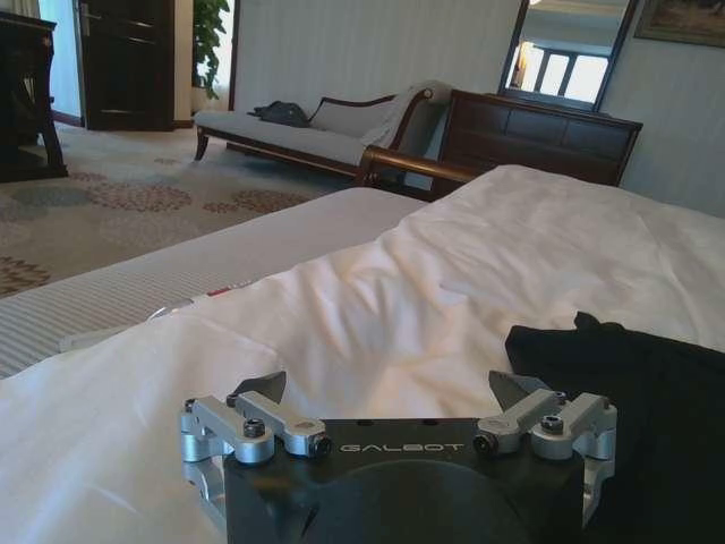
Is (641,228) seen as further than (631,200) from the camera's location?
No

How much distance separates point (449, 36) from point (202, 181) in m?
1.96

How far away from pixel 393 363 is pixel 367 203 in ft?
3.65

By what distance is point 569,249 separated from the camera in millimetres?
668

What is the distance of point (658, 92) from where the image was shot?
108.02 inches

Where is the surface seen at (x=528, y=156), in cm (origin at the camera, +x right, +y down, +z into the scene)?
(101.5, -73.6, 274.2)

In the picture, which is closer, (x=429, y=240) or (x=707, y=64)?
(x=429, y=240)

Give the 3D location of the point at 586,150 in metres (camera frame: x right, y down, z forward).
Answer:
(1.312, -0.745, 2.619)

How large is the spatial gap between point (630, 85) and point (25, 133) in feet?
11.96

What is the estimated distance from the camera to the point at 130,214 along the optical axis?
2.15m

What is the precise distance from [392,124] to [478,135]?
1.800ft

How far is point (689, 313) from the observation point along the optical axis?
1.665ft

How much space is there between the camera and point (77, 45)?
3360mm

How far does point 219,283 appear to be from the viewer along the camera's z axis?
756mm

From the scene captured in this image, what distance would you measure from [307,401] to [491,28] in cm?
333.5

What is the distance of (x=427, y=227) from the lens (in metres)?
0.65

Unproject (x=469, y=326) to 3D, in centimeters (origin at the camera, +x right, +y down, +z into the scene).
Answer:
(9.3, 4.4, 39.4)

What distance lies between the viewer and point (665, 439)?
0.25 meters

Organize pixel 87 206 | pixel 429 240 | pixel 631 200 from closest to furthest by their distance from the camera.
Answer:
1. pixel 429 240
2. pixel 631 200
3. pixel 87 206

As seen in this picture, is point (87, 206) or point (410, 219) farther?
point (87, 206)

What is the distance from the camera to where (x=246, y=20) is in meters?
3.60

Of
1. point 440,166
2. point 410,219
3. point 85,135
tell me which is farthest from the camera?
point 85,135

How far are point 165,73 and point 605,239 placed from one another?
424.1 centimetres
